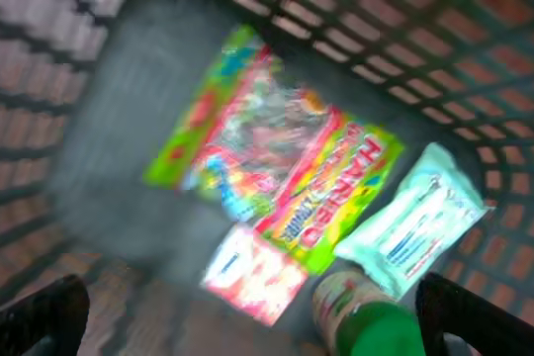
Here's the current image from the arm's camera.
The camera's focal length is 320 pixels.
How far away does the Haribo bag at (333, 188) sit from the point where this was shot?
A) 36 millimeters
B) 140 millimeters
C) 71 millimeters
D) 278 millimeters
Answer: D
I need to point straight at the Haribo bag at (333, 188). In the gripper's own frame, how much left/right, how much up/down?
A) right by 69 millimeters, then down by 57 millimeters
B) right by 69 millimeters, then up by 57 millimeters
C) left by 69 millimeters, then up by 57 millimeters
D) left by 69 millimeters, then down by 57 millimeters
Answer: A
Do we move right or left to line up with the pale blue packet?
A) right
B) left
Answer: A
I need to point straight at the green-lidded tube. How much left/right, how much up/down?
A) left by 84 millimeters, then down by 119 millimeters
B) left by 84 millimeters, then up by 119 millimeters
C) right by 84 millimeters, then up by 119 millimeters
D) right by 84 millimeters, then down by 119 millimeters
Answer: D
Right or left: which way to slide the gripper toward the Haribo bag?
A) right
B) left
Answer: A
